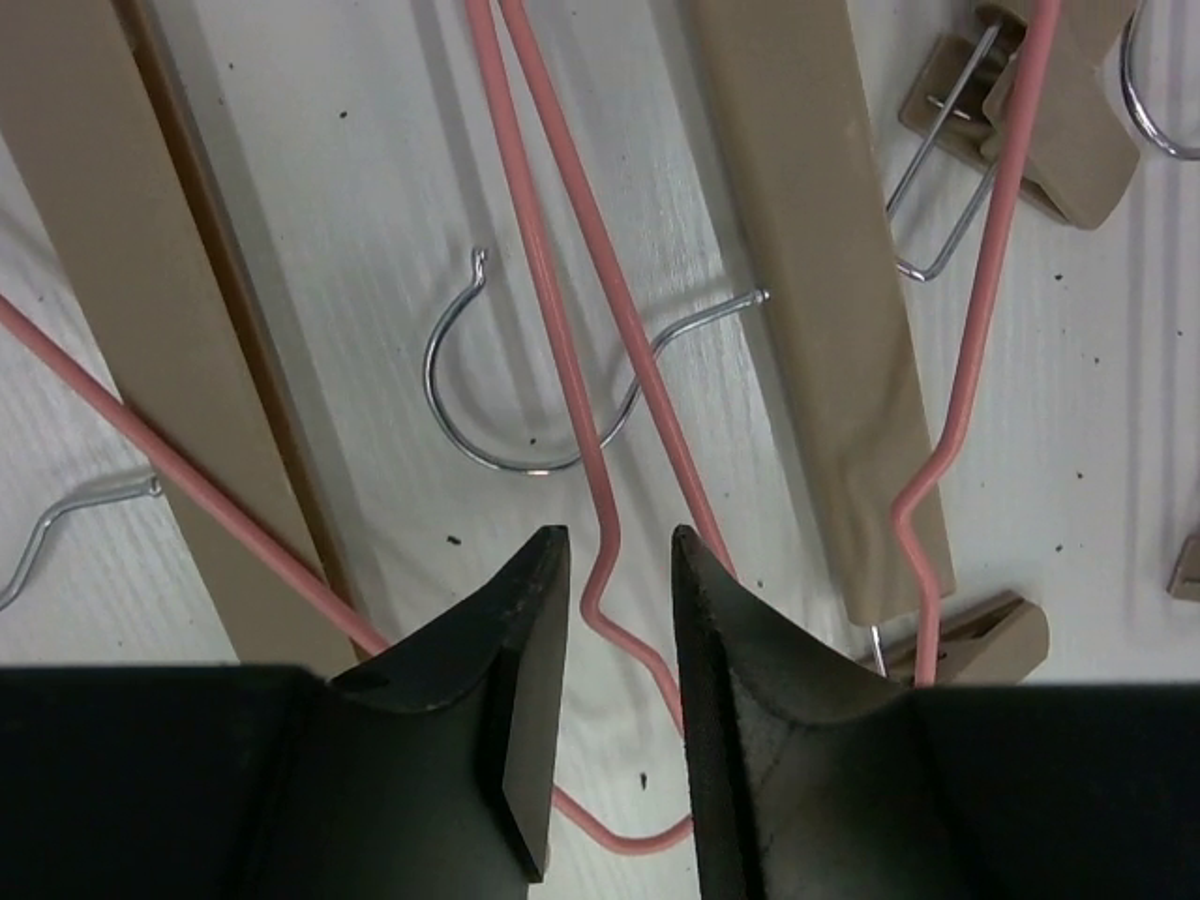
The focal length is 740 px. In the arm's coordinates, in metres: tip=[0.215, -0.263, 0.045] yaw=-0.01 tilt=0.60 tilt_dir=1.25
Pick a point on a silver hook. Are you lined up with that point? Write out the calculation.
Silver hook: pixel (705, 317)
Going straight down, the gripper lands at: (598, 511)
Offset right in the picture ≈ 0.026 m
Offset up in the picture ≈ 0.042 m
Picture right, in the arm's axes = (cos(yaw), sin(yaw)) = (cos(-0.01), sin(-0.01)) = (1.000, -0.010)
Picture up, in the arm's axes = (-sin(yaw), cos(yaw)) = (0.010, 1.000)
Move = offset right × picture right + offset up × picture up = 0.026 × (1.000, -0.010) + 0.042 × (0.010, 1.000) = (0.026, 0.042) m
Goal = tip + move = (0.215, -0.263) + (0.026, 0.042) = (0.241, -0.221) m
Distance to move = √(0.026² + 0.042²) = 0.049 m
Lined up (within 0.02 m)? 0.049 ≥ 0.02, so no
